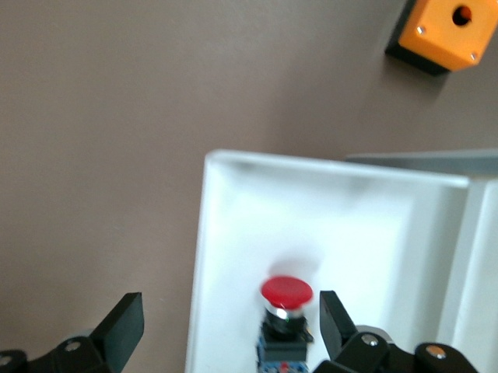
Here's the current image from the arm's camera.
<question>What's the forward offset of the button at 287,311 from the fingertips along the tool axis?
a. 2.5 centimetres b. 4.3 centimetres</question>
<answer>b.</answer>
<question>Is the button at 287,311 leftwards compared to the claw?
a. Yes b. No</question>
<answer>b.</answer>
<question>Tool frame: the button at 287,311's up/down offset from the tool axis?
a. up 3.3 centimetres b. down 3.3 centimetres</question>
<answer>b.</answer>
